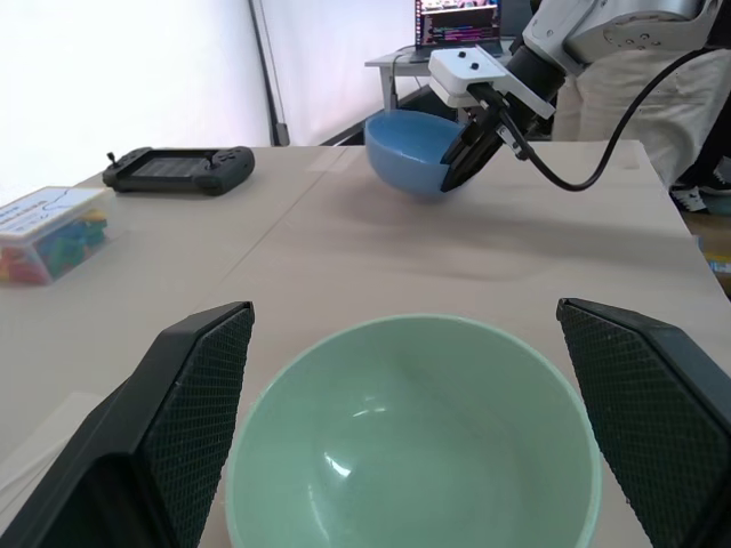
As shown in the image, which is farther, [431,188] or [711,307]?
[431,188]

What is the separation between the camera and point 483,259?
39.1cm

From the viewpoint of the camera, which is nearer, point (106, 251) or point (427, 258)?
point (427, 258)

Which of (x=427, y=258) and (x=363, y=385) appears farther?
(x=427, y=258)

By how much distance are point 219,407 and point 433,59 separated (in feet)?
1.188

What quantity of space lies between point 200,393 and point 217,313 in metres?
0.024

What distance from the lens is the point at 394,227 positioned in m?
0.464

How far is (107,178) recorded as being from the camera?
0.681 meters

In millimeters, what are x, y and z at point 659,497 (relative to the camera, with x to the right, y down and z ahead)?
(44, 33, 67)

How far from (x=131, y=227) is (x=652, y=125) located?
39.72 inches

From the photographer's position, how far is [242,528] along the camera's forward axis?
16.5 centimetres

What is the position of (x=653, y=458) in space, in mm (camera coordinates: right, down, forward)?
(44, 28, 68)

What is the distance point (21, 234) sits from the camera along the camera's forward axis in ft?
1.478

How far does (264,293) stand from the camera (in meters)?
0.397

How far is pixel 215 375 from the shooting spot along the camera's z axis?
0.256 feet

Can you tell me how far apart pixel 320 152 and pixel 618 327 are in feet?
2.179

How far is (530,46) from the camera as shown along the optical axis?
362 mm

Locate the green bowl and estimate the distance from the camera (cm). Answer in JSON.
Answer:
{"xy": [412, 441], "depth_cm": 23.5}
